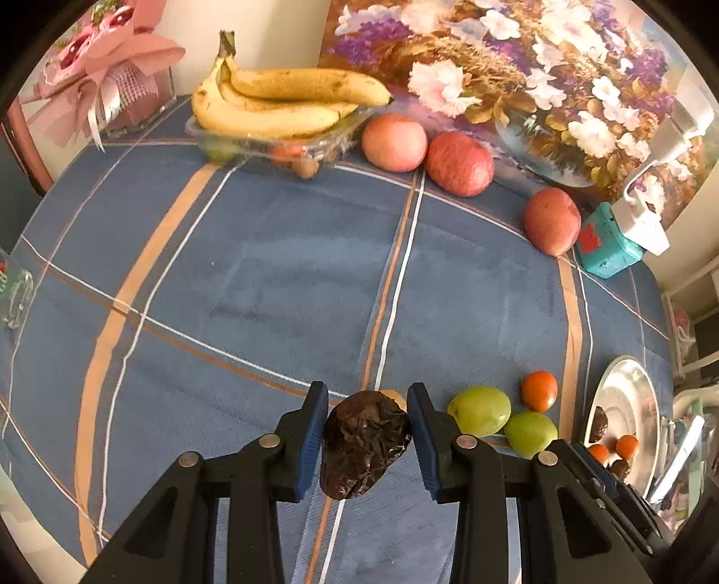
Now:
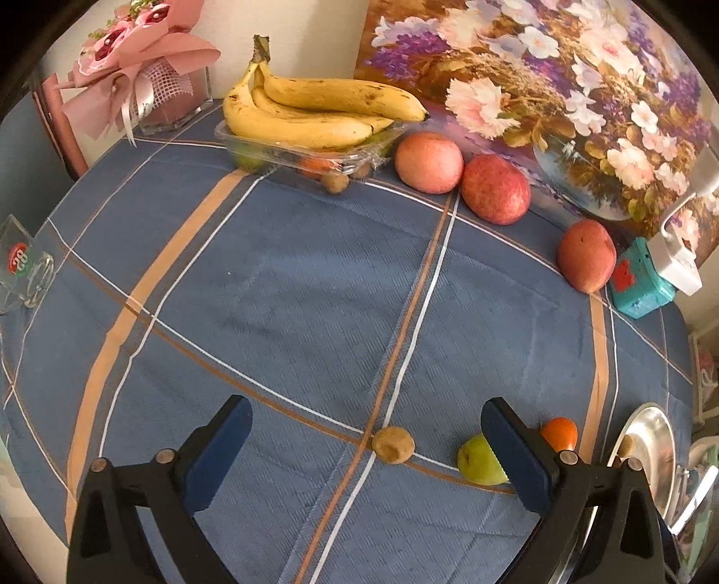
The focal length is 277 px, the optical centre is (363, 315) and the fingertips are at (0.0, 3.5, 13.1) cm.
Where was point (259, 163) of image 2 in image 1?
[230, 155]
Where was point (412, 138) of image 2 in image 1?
[377, 121]
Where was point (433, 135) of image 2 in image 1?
[398, 117]
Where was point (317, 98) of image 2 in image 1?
[285, 88]
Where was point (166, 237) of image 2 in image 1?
[146, 236]
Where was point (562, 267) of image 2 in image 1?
[528, 233]
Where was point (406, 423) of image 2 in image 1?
[395, 386]
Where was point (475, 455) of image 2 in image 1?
[463, 409]
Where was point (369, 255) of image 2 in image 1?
[344, 234]
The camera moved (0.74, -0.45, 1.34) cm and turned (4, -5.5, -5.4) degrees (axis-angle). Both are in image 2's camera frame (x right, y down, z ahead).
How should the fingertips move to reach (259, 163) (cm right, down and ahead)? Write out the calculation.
In image 1: (230, 155)
Lens distortion: too large to triangulate
Depth by eye ≈ 23.8 cm
Right of the camera ≈ -10.6 cm
Down from the camera ≈ -15.6 cm
Offset = (right, down, depth) - fingertips = (-10.6, -15.6, 23.8) - (0.0, 3.5, 13.1) = (-10.6, -19.1, 10.7) cm
Between the fingers? no
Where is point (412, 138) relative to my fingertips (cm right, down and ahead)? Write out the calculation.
In image 1: (377, 121)
Lens distortion: too large to triangulate
Depth by eye ≈ 23.0 cm
Right of the camera ≈ 4.8 cm
Down from the camera ≈ -17.5 cm
Offset = (right, down, depth) - fingertips = (4.8, -17.5, 23.0) - (0.0, 3.5, 13.1) = (4.8, -21.0, 9.9) cm
Between the fingers? no
